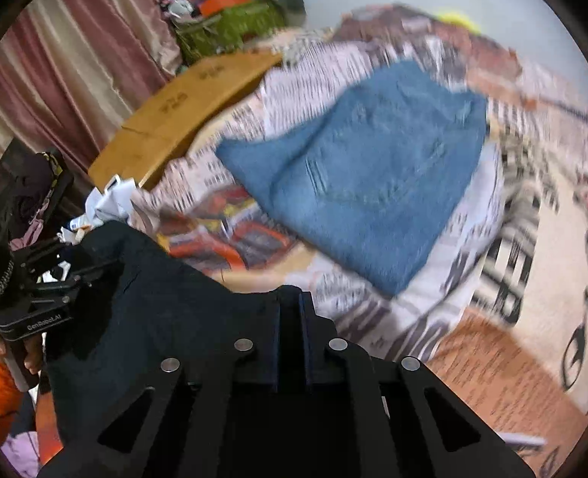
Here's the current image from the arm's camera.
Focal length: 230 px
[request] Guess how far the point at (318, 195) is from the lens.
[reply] The point at (318, 195) sits about 20.7 centimetres away.
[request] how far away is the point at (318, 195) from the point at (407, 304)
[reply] My estimate is 12.0 centimetres.
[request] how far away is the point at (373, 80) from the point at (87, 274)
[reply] 38.9 centimetres or so.
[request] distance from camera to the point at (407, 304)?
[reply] Around 14.1 centimetres.
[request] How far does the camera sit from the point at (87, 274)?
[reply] Somewhere near 14.2 centimetres.
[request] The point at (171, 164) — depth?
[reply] Its depth is about 24.7 centimetres.
